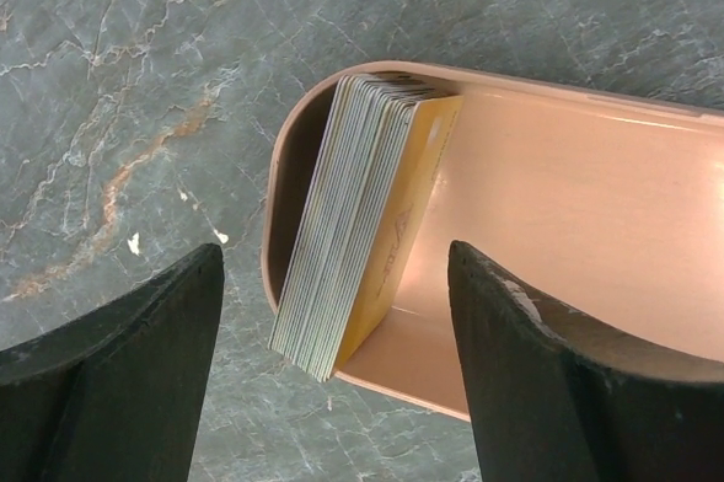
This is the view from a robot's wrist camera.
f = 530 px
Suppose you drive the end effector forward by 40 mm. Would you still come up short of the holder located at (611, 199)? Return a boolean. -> false
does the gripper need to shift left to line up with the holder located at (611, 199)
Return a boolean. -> false
